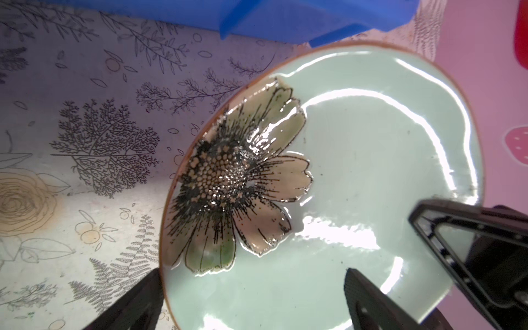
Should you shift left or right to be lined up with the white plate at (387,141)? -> Right.
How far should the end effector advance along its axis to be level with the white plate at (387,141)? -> 42 mm.
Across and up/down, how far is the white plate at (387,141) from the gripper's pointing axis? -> 78 mm right and 55 mm up.
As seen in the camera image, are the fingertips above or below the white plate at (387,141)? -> Below.
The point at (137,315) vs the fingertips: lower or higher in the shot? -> Lower.
